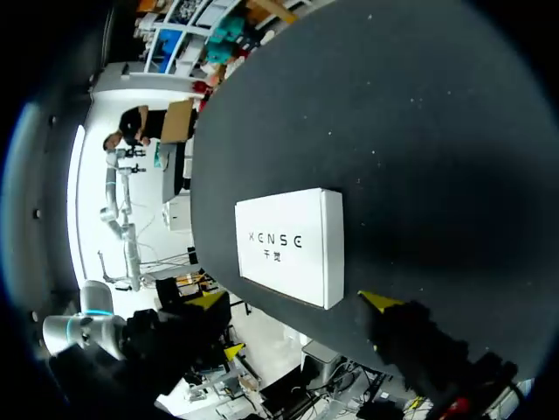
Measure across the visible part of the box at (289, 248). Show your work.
Actual size ≈ 14.8 cm
Endpoints: (289, 192), (289, 297)
Size in pixels = 297 - 192 = 105 px
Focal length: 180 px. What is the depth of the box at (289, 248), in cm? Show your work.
Distance = focal length · actual size / size in pixels = 180 · 14.8 / 105 = 25.4 cm
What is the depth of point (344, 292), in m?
0.23
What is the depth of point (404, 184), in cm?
16.6
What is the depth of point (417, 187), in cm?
15.6
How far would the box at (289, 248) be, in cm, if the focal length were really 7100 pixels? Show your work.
Distance = focal length · actual size / size in pixels = 7100 · 14.8 / 105 = 1000.8 cm
